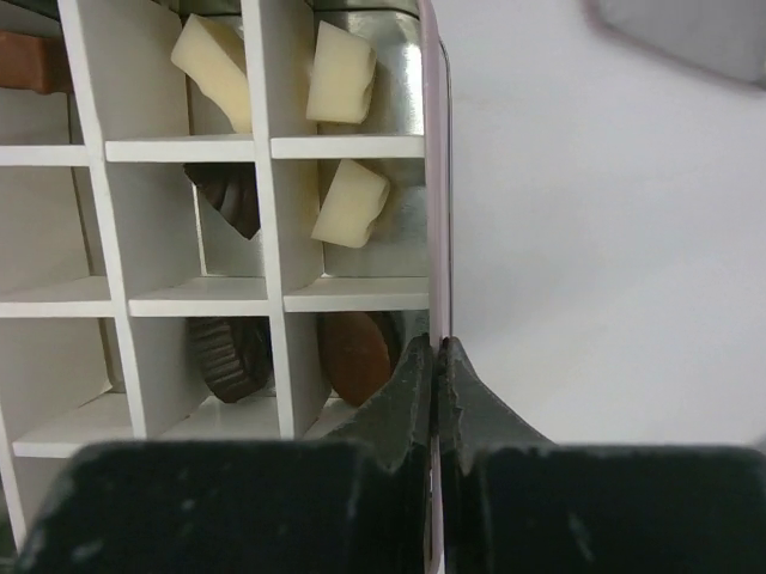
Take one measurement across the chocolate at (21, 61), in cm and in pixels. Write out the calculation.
Actual size: about 1.6 cm
Edges: (18, 89), (25, 35)
Apparent size = sqrt((25 - 18)^2 + (89 - 35)^2) = 54 px
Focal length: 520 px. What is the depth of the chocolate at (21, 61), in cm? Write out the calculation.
Distance from the camera = focal length * actual size / apparent size = 520 * 1.6 / 54 = 15.4 cm
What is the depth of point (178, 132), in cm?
17.1
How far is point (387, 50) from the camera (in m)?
0.17
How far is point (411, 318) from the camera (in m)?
0.17
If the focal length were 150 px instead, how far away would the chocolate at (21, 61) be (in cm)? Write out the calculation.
Distance from the camera = focal length * actual size / apparent size = 150 * 1.6 / 54 = 4.4 cm
